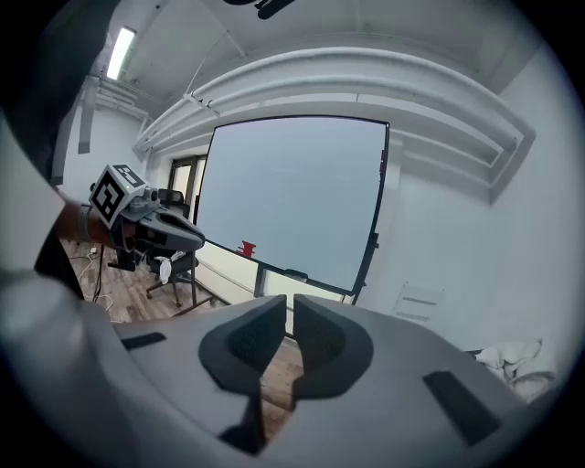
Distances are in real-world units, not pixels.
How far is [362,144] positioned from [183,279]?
212.8cm

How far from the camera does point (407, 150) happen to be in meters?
0.74

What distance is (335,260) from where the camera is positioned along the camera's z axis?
2.167 feet

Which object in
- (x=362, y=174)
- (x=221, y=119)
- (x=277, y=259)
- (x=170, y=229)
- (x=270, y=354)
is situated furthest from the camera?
(x=221, y=119)

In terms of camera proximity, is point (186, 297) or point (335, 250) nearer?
point (335, 250)

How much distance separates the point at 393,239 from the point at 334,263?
0.51 meters

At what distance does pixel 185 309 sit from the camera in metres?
1.05

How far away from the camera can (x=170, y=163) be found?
2.11 metres

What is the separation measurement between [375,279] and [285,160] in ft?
3.19

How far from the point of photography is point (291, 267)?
0.73 m

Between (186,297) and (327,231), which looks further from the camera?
(186,297)

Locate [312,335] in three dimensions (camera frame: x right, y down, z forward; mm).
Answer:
(14, 75, 83)

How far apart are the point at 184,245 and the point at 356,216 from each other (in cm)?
64.8

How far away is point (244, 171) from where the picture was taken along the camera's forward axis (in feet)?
2.64

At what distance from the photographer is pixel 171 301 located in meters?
1.07

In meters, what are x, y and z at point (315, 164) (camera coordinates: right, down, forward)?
(0.118, -0.334, 0.667)

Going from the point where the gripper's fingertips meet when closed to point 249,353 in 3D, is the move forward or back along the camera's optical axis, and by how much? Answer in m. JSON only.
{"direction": "back", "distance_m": 0.042}

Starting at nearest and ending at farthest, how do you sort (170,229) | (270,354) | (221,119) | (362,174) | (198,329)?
(198,329) → (270,354) → (170,229) → (362,174) → (221,119)

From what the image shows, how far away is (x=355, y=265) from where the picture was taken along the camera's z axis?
0.63 m

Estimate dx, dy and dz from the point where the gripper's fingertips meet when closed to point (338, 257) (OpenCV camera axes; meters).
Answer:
(0.232, 0.086, 0.548)

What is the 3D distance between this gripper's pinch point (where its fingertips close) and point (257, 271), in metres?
1.49

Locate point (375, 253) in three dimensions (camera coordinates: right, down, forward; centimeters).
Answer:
(56.2, 16.8, 85.7)

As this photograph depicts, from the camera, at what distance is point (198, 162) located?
1928 millimetres

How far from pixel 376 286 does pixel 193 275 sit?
1488 millimetres

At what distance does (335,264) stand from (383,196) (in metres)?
0.58

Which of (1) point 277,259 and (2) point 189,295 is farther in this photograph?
(2) point 189,295

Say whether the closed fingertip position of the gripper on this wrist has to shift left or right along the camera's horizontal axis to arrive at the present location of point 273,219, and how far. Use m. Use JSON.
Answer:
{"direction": "left", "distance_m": 0.098}
